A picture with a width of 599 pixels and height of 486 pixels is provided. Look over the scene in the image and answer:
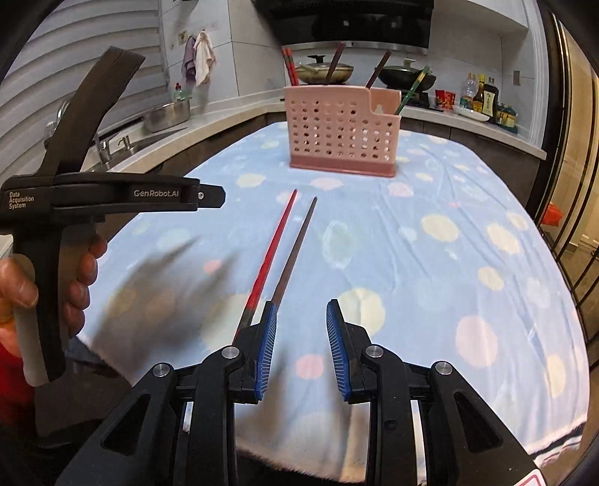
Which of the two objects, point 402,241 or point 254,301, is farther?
point 402,241

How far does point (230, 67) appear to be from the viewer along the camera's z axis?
782 mm

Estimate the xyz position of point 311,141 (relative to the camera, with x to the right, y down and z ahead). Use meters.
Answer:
(0.017, -0.179, 0.348)

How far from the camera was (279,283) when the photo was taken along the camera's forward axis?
200 millimetres

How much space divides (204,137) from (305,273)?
619 mm

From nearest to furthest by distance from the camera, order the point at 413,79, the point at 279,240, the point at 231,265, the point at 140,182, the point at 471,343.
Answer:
the point at 140,182
the point at 471,343
the point at 231,265
the point at 279,240
the point at 413,79

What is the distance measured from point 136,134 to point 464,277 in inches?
51.10

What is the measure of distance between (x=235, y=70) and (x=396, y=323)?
1.155 meters

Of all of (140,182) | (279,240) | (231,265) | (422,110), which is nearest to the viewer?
(140,182)

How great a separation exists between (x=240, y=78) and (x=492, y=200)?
1105mm

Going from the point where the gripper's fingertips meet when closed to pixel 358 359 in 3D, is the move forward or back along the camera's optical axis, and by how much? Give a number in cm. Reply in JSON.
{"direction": "back", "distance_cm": 5.3}

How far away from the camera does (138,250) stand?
250 millimetres

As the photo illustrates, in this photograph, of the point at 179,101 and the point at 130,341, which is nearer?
the point at 130,341

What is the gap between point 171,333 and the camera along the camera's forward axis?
0.538ft

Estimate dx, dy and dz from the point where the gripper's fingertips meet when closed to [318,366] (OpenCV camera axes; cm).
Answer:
(1.0, 4.1, 1.3)

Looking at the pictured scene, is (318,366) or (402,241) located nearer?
(318,366)

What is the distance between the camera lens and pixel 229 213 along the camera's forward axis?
11.44 inches

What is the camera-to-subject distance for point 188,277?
0.695 ft

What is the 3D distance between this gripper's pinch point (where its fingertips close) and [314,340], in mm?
41

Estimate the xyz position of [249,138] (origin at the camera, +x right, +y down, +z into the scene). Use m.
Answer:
(-0.143, -0.316, 0.582)

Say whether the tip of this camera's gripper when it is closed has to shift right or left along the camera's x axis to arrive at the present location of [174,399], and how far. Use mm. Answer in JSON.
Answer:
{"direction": "left", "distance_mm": 44}

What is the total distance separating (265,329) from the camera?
3.77 inches

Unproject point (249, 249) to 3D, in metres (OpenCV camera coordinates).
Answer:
(-0.053, -0.002, 0.236)

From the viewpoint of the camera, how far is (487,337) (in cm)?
13.6

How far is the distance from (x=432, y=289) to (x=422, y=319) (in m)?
0.035

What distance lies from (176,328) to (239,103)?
106.9 cm

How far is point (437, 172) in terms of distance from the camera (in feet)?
1.191
